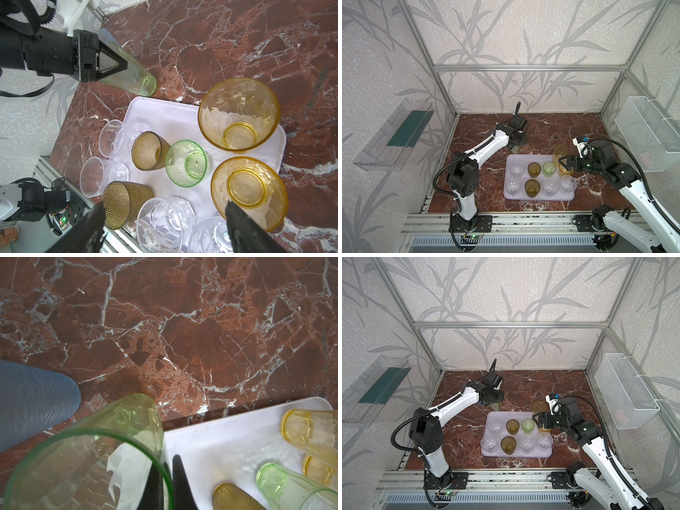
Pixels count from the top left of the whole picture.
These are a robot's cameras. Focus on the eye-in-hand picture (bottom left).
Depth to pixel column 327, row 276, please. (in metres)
The camera is 0.265m from pixel column 327, row 276.

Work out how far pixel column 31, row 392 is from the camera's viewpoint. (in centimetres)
Pixel column 31, row 392 sits about 13.1cm away.

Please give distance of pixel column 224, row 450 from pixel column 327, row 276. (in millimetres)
approx 364mm

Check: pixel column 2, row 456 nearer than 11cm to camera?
nope

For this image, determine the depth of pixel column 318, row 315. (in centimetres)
Looks like 26.2cm.

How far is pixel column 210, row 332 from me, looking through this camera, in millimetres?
Pixel column 210, row 332 sits about 239mm away.

